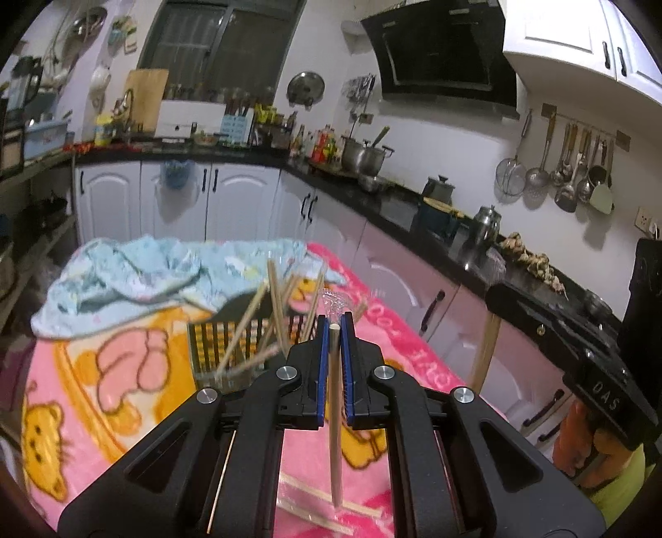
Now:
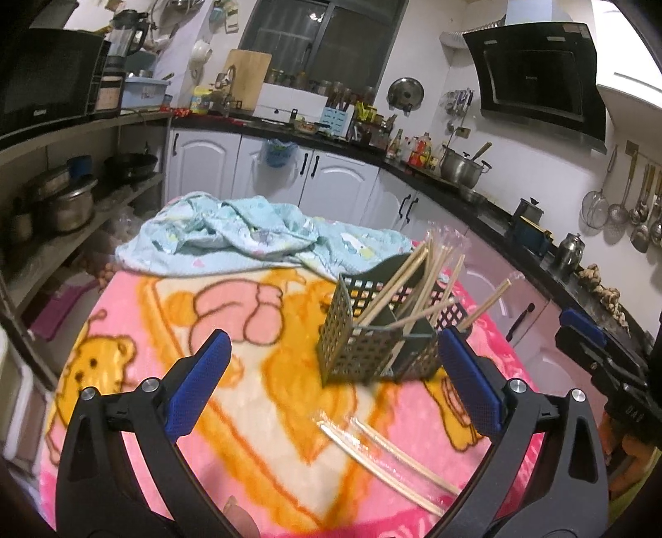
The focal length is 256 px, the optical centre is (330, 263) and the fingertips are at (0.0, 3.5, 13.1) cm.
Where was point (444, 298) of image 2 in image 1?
[309, 319]
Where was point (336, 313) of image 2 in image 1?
[194, 361]
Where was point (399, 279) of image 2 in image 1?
[247, 315]
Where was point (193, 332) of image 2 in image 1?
[99, 388]
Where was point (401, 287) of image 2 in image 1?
[252, 321]
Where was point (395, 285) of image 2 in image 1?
[242, 322]
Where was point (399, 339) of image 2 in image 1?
[249, 380]
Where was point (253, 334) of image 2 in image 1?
[145, 381]
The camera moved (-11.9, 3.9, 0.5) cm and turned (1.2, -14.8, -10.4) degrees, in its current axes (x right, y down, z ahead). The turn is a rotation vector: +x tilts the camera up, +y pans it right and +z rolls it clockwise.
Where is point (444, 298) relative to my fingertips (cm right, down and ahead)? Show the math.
In image 1: (309, 319)
Lens distortion: too large to triangulate
Depth ≈ 33.7 cm
Right of the camera ≈ 16.3 cm
Down from the camera ≈ 5.0 cm
Offset = (right, down, depth) - fingertips = (16.3, 5.0, 33.7) - (0.0, 3.5, 13.1) = (16.3, 1.5, 20.6) cm
Would closing now pinch that exact spot? no
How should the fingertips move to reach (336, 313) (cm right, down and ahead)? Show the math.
In image 1: (194, 361)
Lens distortion: too large to triangulate
Depth ≈ 28.5 cm
Right of the camera = (x - centre x) * depth / focal length = (336 - 330) * 28.5 / 256 = 0.7 cm
Down from the camera = (y - centre y) * depth / focal length = (313 - 263) * 28.5 / 256 = 5.6 cm
Offset = (right, down, depth) - fingertips = (0.7, 5.6, 28.5) - (0.0, 3.5, 13.1) = (0.7, 2.1, 15.4) cm
Would closing now pinch that exact spot? no
